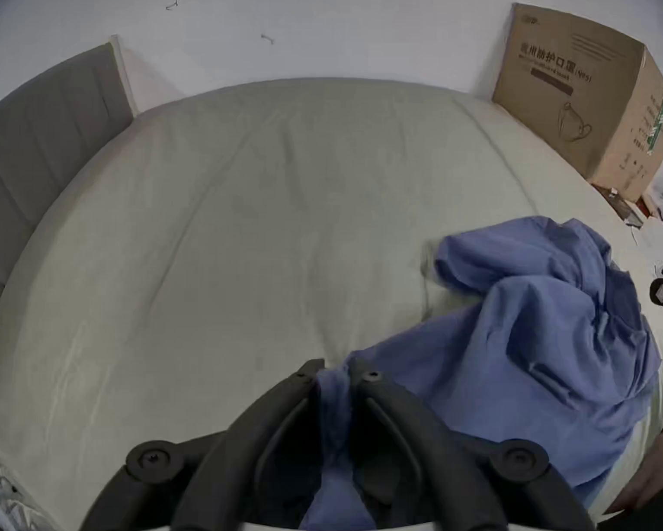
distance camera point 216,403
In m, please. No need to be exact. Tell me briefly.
The camera is 0.16 m from point 216,403.
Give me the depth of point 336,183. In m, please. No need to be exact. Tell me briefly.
Approximately 0.31 m.
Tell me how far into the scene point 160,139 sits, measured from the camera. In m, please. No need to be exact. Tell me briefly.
Approximately 0.44 m.
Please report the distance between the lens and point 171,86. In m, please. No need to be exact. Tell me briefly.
Roughly 0.65 m from the viewpoint.
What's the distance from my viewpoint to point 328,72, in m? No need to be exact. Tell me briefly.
Depth: 0.71 m.
